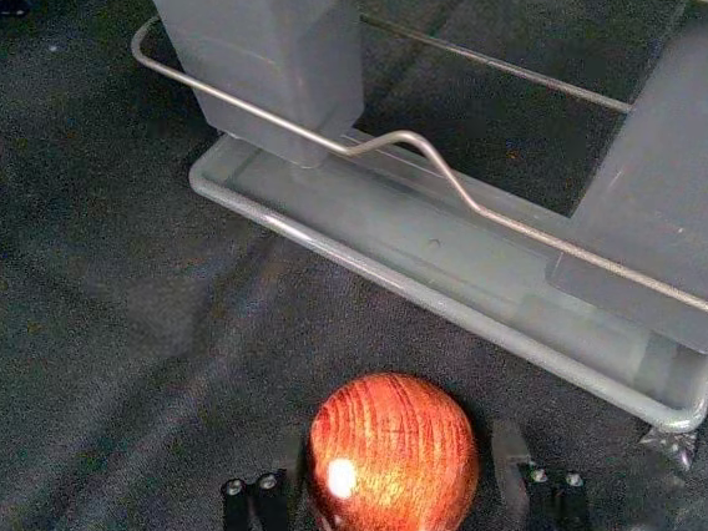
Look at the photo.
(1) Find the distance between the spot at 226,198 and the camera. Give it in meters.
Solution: Somewhere near 0.226 m.
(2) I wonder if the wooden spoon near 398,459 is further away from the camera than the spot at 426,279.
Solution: no
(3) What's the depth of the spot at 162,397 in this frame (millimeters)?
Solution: I'd say 204 mm.
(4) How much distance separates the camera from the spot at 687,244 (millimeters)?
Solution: 122 mm, roughly.
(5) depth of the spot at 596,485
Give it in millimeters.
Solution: 184 mm.
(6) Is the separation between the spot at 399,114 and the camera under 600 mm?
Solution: yes
